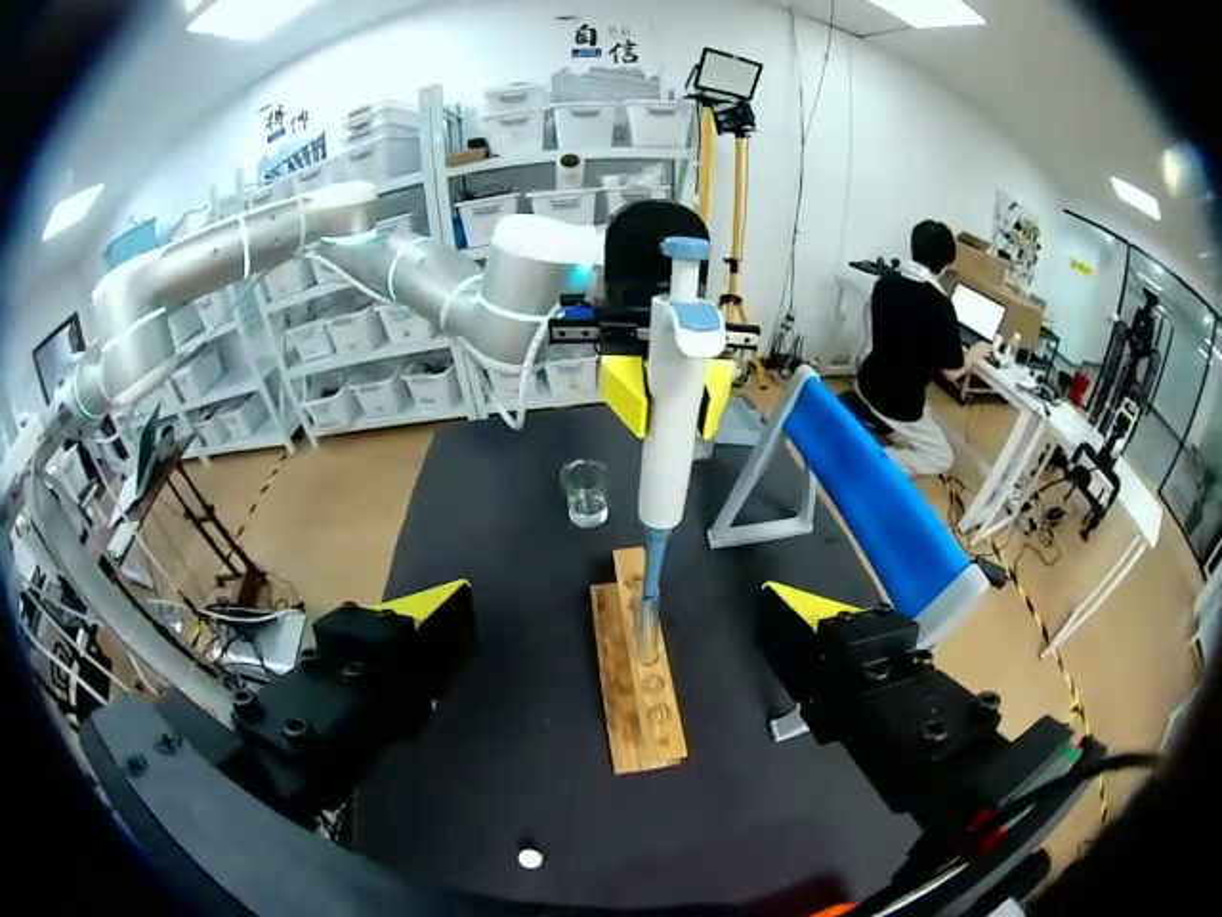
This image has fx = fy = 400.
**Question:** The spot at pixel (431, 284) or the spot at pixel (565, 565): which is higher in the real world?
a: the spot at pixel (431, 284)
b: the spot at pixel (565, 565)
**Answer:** a: the spot at pixel (431, 284)

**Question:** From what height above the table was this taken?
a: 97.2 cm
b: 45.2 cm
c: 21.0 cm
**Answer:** b: 45.2 cm

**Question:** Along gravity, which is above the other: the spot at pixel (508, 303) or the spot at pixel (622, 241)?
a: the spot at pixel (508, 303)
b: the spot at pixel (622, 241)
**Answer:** b: the spot at pixel (622, 241)

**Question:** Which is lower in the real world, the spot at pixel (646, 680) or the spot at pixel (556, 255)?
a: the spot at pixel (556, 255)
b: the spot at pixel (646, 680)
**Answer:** b: the spot at pixel (646, 680)

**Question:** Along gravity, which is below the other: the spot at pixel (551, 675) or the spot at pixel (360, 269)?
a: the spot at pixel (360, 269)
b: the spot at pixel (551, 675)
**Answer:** b: the spot at pixel (551, 675)

